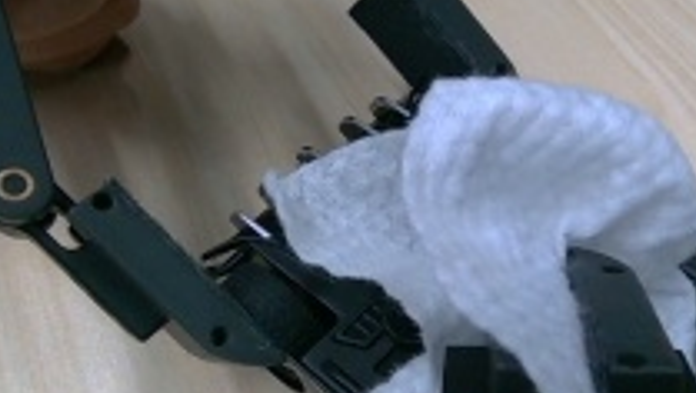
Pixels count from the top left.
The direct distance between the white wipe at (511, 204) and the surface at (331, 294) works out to 0.030 meters.
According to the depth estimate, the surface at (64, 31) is 0.196 meters from the camera.
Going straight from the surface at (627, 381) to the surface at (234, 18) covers 0.189 meters.
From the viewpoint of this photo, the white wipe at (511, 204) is 0.094 meters away.
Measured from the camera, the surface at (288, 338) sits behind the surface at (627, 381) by 0.042 meters.
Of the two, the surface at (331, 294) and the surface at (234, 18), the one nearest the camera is the surface at (331, 294).
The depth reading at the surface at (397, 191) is 0.107 meters.
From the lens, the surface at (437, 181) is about 0.094 meters away.
